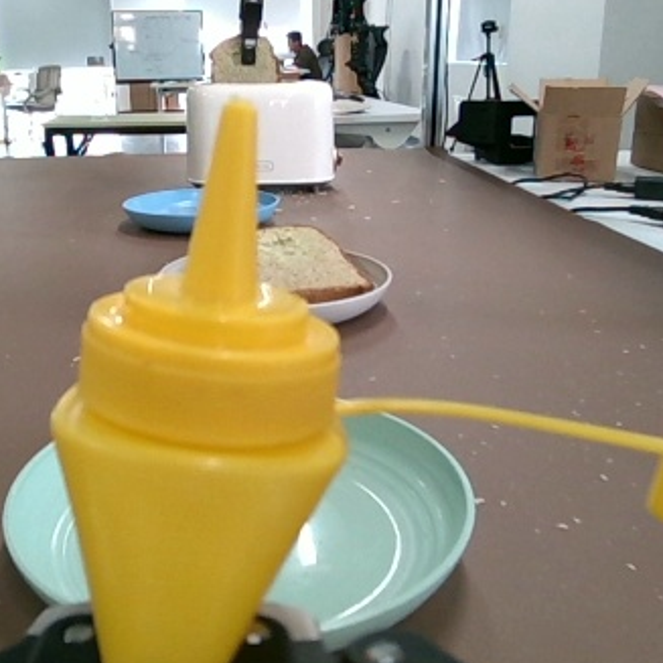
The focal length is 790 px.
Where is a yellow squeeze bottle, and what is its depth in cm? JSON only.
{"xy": [199, 438], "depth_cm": 10.2}
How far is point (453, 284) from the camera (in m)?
0.72
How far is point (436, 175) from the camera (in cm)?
136.7
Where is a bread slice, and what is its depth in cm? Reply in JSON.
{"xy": [299, 258], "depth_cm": 70.0}
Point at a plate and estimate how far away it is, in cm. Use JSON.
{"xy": [390, 530], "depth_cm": 33.5}
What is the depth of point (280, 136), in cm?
117.2
